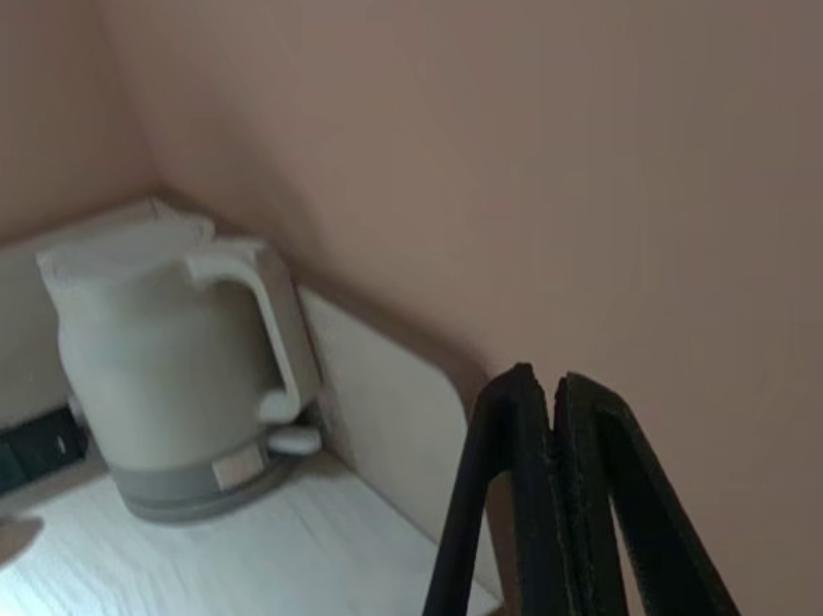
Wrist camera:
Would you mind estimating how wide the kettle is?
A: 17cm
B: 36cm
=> A
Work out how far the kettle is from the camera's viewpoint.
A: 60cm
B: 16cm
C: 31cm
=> A
